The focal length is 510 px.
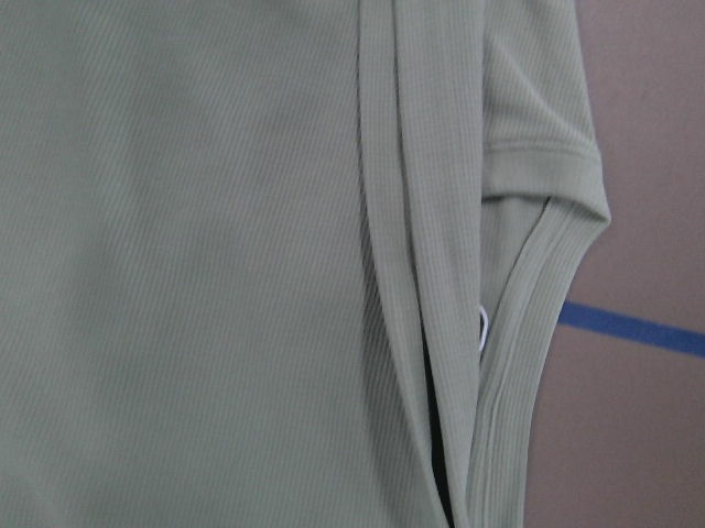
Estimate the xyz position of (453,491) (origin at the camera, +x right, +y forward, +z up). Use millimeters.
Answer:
(38, 192, -87)

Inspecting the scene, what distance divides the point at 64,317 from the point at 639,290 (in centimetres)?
23.1

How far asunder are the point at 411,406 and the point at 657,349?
0.11 m

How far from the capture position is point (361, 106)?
0.684 ft

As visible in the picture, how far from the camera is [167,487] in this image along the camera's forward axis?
0.19m

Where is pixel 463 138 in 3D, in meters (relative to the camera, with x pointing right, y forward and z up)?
(0.045, 0.209, 0.051)

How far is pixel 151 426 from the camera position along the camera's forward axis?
0.625 feet

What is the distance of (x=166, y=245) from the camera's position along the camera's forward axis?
0.20 meters

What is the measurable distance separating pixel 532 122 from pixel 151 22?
6.38 inches

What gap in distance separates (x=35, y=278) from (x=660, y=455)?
0.26m

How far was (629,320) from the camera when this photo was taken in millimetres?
213

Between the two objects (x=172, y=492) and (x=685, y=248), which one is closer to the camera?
(x=172, y=492)

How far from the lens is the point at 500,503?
0.20m

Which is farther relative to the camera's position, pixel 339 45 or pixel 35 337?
pixel 339 45

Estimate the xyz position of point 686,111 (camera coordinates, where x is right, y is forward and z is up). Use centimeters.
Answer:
(14.7, 22.4, 6.7)

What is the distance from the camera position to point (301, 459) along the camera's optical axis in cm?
19.4

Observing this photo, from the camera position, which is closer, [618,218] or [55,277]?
[55,277]

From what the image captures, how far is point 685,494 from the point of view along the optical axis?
0.682 feet

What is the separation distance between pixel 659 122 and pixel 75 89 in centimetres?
24.6

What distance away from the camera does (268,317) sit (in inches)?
7.84
